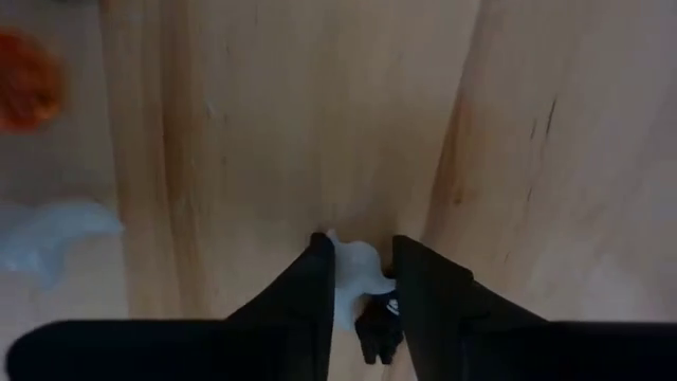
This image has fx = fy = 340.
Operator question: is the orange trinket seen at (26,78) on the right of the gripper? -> Nope
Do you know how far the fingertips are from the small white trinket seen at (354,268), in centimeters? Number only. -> 0.8
